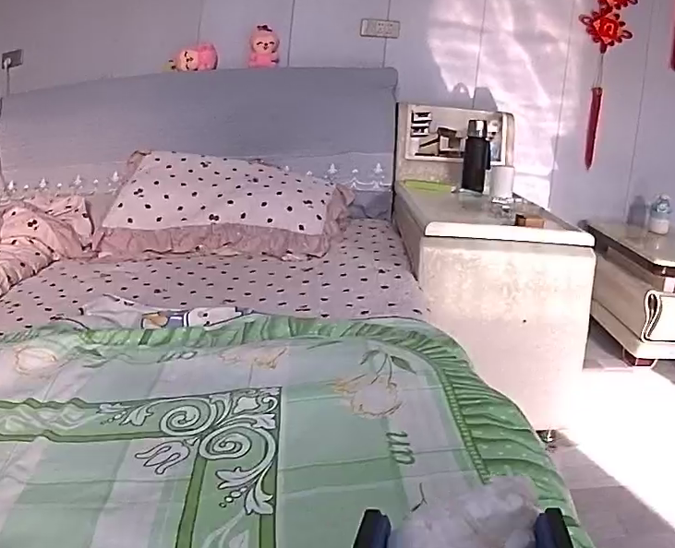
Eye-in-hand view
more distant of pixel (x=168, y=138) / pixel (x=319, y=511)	Pixel (x=168, y=138).
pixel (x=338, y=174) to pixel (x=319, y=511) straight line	1.65 meters.
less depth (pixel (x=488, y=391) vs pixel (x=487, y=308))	Pixel (x=488, y=391).
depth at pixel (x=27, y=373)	0.82 meters.
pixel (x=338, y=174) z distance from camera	2.06 meters.
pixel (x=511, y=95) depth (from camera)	2.36 meters.
